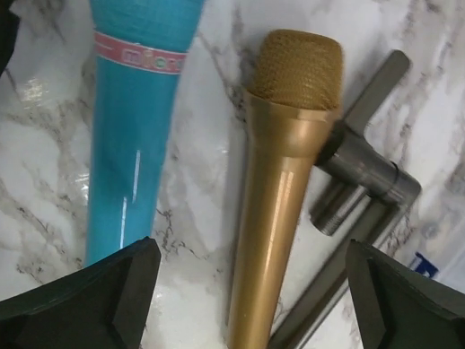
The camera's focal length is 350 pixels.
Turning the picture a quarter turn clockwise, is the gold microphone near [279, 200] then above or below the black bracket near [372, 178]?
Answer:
above
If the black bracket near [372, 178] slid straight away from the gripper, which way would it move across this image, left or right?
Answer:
right
